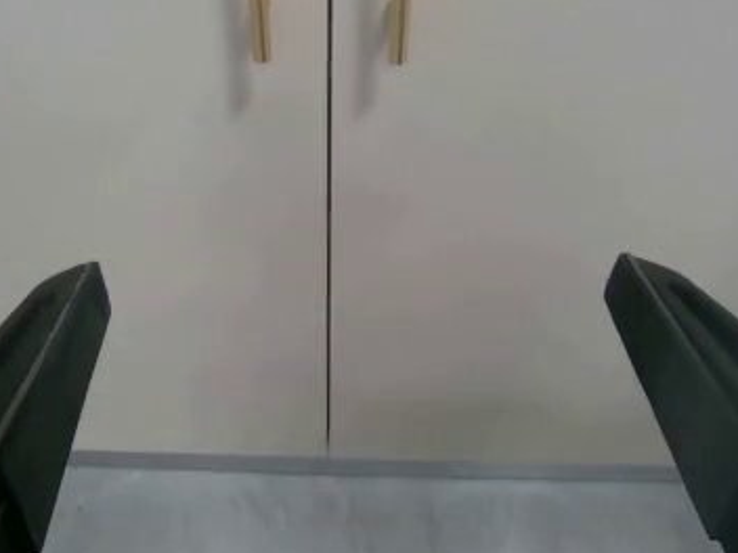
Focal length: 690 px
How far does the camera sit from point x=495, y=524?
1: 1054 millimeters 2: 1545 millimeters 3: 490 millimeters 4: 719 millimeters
4
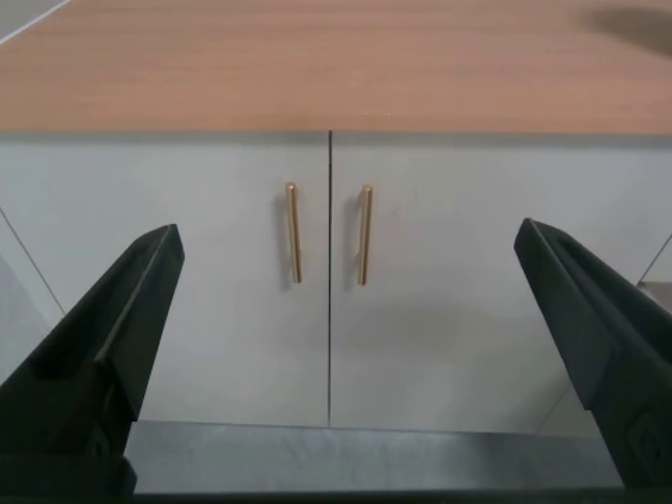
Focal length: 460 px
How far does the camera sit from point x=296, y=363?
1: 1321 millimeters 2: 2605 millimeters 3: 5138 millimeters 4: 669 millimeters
4
